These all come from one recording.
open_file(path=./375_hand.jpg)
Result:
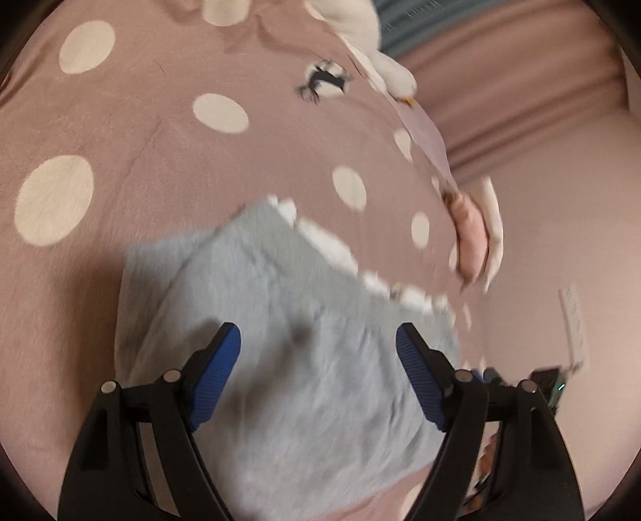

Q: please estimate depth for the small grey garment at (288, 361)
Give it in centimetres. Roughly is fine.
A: About 17 cm.
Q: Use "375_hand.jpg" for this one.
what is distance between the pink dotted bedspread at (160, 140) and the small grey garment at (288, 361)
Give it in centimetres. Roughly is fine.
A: About 21 cm.
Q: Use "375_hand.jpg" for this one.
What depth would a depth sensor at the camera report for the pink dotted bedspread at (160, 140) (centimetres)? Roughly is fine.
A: About 16 cm.
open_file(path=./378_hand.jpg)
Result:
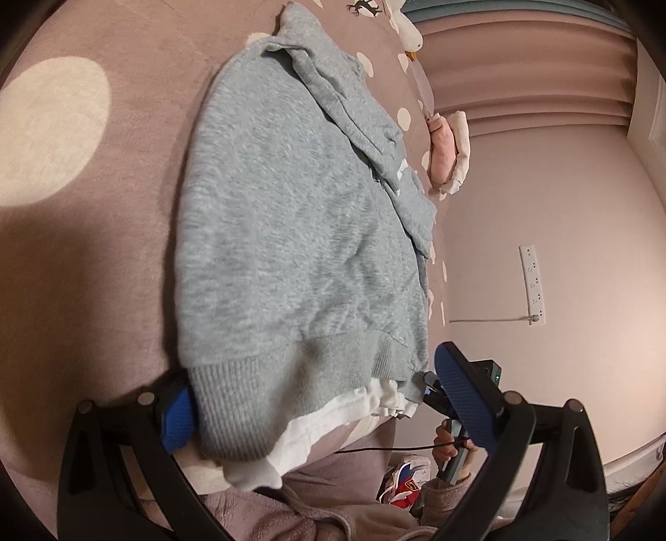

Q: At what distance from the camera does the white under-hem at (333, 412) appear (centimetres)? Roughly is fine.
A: About 14 cm.
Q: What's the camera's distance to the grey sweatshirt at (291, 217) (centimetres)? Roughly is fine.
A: About 15 cm.
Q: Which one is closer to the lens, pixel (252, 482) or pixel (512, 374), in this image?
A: Pixel (252, 482).
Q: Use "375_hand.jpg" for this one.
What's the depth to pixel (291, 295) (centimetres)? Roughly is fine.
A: About 19 cm.
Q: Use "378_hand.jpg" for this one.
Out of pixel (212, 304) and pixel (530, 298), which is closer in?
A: Pixel (212, 304).
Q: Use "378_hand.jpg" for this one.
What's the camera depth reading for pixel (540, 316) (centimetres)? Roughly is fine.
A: About 92 cm.
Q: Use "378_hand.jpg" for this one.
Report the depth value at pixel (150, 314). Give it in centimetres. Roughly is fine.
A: About 8 cm.
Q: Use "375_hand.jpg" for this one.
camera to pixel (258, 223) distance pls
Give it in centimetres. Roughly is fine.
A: About 18 cm.
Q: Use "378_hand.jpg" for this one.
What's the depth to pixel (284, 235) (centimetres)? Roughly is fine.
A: About 14 cm.
